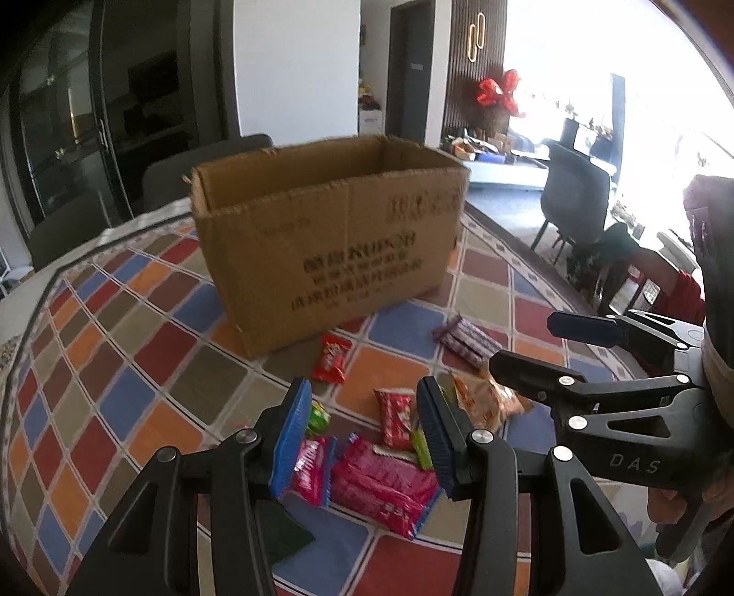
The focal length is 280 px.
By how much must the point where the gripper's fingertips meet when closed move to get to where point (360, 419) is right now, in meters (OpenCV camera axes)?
(-0.002, 0.052, 0.086)

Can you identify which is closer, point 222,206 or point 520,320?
point 222,206

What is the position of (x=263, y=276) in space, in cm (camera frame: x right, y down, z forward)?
(-7.2, -2.5, 19.2)

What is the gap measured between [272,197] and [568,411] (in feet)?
0.609

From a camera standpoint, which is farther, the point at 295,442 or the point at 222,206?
the point at 222,206

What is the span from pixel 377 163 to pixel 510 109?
2.585m

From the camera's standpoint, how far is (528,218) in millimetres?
2140

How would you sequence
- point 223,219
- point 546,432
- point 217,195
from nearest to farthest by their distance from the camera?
1. point 223,219
2. point 546,432
3. point 217,195

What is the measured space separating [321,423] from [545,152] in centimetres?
386.2

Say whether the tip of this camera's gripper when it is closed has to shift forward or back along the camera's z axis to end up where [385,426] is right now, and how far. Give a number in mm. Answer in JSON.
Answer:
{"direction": "forward", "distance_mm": 65}

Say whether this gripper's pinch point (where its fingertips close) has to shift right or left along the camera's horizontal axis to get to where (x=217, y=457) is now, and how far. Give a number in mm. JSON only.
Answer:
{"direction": "left", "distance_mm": 41}

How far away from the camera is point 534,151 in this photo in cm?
247.3

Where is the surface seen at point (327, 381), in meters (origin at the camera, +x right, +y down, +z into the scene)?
(-0.031, 0.061, 0.240)

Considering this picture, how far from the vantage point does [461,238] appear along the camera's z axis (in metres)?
0.414

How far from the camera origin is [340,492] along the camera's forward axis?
0.164 m

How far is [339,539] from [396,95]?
3787mm

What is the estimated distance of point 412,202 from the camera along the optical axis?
0.211 metres

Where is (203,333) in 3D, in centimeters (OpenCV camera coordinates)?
(-17.4, 2.4, 27.2)

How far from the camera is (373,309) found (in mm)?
287

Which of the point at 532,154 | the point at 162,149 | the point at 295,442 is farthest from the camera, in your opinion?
the point at 532,154

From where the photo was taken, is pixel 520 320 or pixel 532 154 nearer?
pixel 520 320

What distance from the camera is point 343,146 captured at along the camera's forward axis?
0.288 m

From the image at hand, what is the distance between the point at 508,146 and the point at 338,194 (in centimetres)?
282.9

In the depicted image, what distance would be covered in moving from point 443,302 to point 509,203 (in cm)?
264.2

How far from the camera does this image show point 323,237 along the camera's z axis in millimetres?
195

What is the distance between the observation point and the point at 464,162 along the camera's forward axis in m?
1.980

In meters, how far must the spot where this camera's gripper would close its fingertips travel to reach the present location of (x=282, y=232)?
0.112
